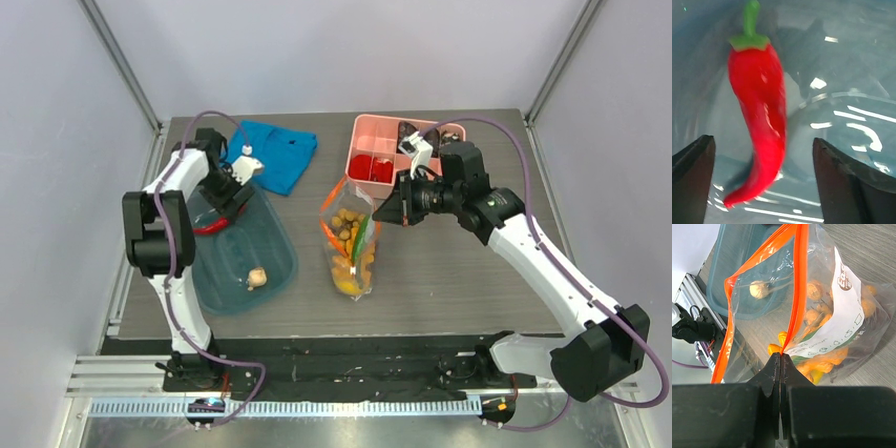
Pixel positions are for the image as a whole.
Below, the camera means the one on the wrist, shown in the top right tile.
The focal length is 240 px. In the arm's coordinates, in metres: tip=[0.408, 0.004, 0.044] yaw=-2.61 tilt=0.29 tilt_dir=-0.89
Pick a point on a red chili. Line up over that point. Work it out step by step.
Red chili: at (758, 128)
Going straight down, the gripper lands at: (763, 140)
Offset right in the picture ≈ -0.002 m
Offset up in the picture ≈ 0.013 m
Picture right, in the arm's axes = (cos(yaw), sin(yaw)) = (cos(-2.61), sin(-2.61)) = (-0.862, -0.507)
Picture up, in the arm's axes = (-sin(yaw), cos(yaw)) = (0.507, -0.862)
Move = offset right × picture right + offset up × picture up = -0.002 × (-0.862, -0.507) + 0.013 × (0.507, -0.862) = (0.008, -0.010) m
New position = tip + move = (0.408, 0.004) + (0.008, -0.010) = (0.416, -0.006) m
Distance to move = √(0.008² + (-0.010)²) = 0.013 m
Lined up to begin with (within 0.02 m)? 0.013 < 0.02, so yes
